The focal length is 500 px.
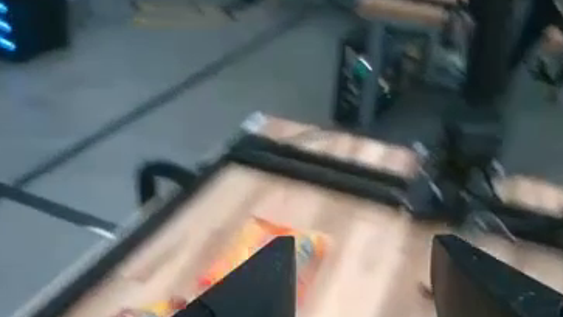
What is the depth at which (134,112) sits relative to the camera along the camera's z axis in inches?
119.05

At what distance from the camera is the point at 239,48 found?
4036 mm

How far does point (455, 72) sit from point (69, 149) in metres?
2.235

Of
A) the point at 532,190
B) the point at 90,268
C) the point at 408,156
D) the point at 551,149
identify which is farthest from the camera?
the point at 551,149

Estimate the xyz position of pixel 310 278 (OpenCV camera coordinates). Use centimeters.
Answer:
(3.9, 15.4, 63.7)

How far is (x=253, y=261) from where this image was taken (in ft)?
0.294

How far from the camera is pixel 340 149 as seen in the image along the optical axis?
919 mm

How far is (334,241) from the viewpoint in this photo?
2.310 feet

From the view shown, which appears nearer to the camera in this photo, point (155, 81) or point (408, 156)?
point (408, 156)

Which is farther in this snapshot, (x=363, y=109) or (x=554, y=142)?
(x=554, y=142)

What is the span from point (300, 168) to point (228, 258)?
258 millimetres

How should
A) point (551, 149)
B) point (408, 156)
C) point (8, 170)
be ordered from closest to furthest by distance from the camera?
point (408, 156)
point (8, 170)
point (551, 149)

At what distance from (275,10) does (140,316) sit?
4.815 meters

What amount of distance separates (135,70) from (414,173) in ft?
10.052

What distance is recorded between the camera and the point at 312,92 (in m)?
3.337

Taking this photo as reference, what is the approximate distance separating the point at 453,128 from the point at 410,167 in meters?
0.204

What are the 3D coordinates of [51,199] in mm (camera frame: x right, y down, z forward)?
(-989, 180, 2262)

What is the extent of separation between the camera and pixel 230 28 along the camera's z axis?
4445mm

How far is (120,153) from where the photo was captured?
103.28 inches

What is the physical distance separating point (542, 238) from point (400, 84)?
229.6cm

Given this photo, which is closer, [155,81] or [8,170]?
[8,170]

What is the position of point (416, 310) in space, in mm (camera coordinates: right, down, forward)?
(165, 184, 594)

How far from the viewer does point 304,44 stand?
419.9 cm
